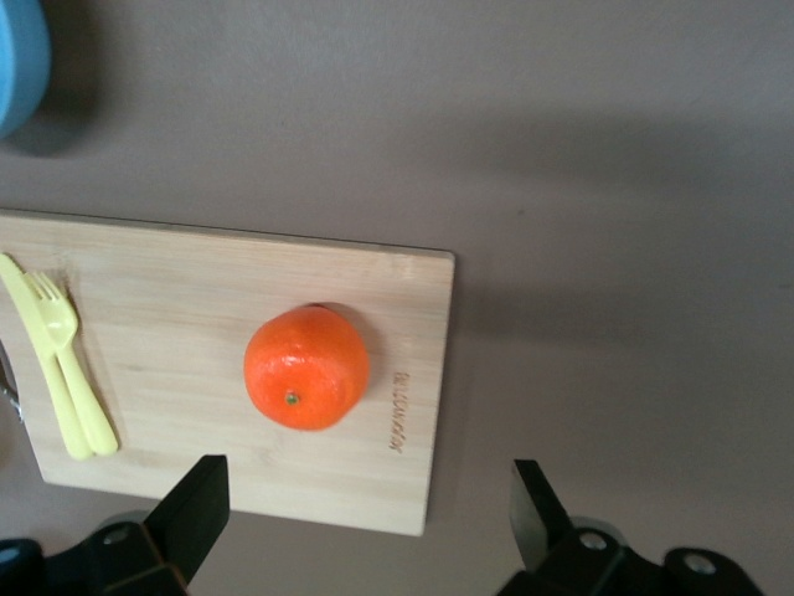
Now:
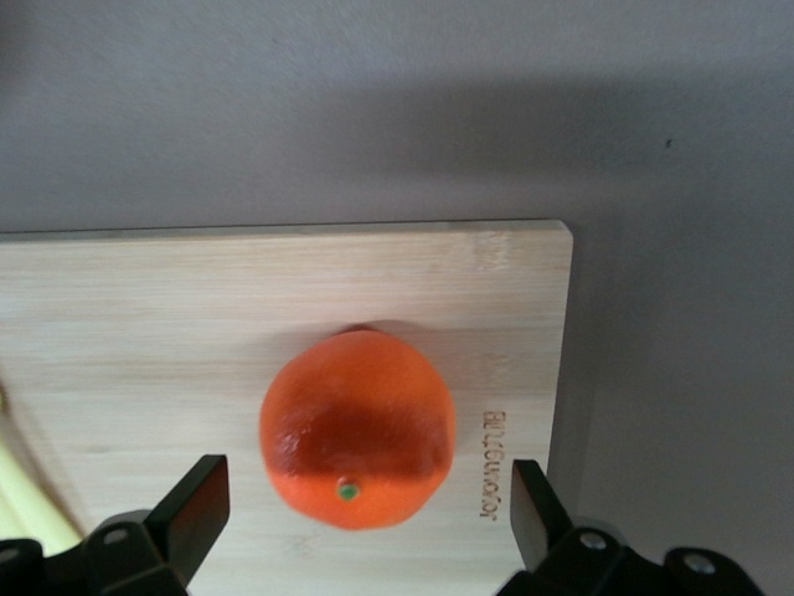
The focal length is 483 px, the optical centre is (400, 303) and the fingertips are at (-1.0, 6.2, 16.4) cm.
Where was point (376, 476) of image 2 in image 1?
[310, 394]
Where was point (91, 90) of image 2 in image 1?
[166, 137]
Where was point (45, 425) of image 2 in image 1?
[103, 347]
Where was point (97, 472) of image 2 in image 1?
[132, 384]
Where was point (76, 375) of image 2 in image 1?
[129, 315]
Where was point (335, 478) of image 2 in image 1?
[285, 390]
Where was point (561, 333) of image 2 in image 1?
[445, 325]
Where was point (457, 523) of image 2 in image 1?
[373, 451]
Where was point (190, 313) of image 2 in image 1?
[209, 283]
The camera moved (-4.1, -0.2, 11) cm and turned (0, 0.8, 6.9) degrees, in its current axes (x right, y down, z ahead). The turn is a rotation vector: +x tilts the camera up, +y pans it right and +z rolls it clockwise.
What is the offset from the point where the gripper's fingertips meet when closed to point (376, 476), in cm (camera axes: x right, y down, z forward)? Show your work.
Same point in image 1: (310, 394)
Lens distortion: small
With the camera's turn undone = (310, 394) rotated by (0, -0.8, -6.9) degrees = (315, 405)
Parallax in y = 405 - 476 = -71 px
Pixels from centre = 405 - 303 = 102 px
Depth = (focal length * move down - pixels from centre * move ahead) / parallax = (483 * (-0.2) - 102 * 11) / (-71) = (-96.6 - 1122) / (-71) = -1218.6 / (-71) = 17.2 cm
Right of the camera = (x - centre x) * depth / focal length = (376 - 400) * 17.2 / 483 = -0.9 cm
Down from the camera = (y - centre y) * depth / focal length = (476 - 303) * 17.2 / 483 = 6.2 cm
From the fingertips = (right, down, depth) - fingertips = (-0.9, 6.2, 17.2) - (-1.0, 6.2, 16.4) = (0.1, 0.0, 0.8) cm
Between the fingers? maybe
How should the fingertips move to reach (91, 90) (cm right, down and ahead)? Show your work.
Same point in image 1: (166, 137)
Lens distortion: small
With the camera's turn undone = (166, 137) rotated by (0, -0.8, -6.9) degrees = (139, 166)
Parallax in y = 166 - 90 = 76 px
Pixels from centre = 166 - 303 = -137 px
Depth = (focal length * move down - pixels from centre * move ahead) / parallax = (483 * (-0.2) - (-137) * 11) / 76 = (-96.6 - (-1507)) / 76 = 1410.4 / 76 = 18.6 cm
Right of the camera: about -12.1 cm
Down from the camera: about -8.3 cm
From the fingertips = (right, down, depth) - fingertips = (-12.1, -8.3, 18.6) - (-1.0, 6.2, 16.4) = (-11.1, -14.5, 2.2) cm
Between the fingers? no
